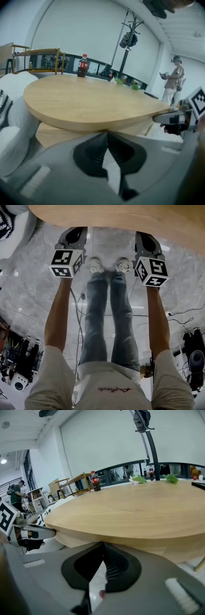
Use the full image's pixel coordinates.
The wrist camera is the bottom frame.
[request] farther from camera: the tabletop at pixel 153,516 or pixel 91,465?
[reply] pixel 91,465
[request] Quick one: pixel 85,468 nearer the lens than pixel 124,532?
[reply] no
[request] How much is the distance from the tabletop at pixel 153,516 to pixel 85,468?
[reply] 159.4 centimeters
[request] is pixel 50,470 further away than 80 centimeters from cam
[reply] yes
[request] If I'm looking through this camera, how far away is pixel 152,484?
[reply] 28.2 centimeters
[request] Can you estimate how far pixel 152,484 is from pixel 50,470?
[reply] 238.0 centimeters
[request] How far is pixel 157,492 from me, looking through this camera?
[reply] 15.7 centimeters
